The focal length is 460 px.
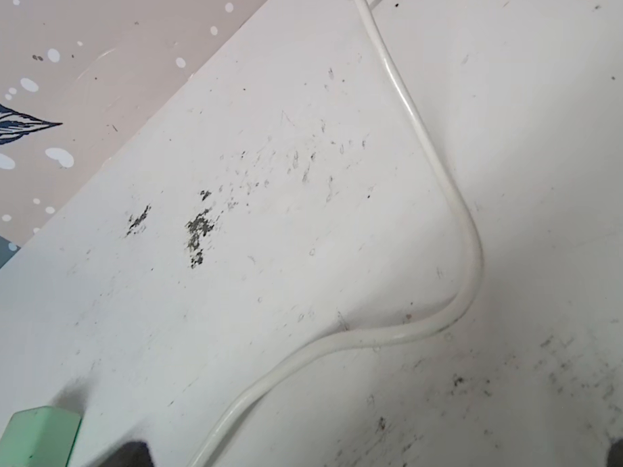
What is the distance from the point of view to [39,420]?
308mm

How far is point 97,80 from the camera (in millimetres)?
517

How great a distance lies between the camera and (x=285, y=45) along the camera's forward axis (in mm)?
401

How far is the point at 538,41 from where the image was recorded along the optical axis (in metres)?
0.227

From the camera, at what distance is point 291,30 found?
1.337 feet

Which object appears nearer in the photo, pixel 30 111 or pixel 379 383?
pixel 379 383

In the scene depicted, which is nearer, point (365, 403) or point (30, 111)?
point (365, 403)

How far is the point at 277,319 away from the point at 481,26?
20.1cm

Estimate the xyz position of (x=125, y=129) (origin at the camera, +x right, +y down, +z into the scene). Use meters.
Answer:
(-0.206, -0.114, 0.553)

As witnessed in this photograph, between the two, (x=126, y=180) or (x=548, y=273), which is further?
(x=126, y=180)

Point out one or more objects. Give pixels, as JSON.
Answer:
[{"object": "loose cord", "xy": [454, 199]}]

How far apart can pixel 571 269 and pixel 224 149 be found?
284 mm

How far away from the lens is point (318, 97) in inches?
13.05

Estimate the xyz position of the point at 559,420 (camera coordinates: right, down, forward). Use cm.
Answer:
(8.6, 6.0, 14.9)

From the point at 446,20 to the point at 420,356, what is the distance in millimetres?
205

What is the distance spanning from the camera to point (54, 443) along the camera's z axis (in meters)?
0.308

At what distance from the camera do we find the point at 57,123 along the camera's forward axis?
20.90 inches

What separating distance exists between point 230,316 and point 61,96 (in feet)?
1.201
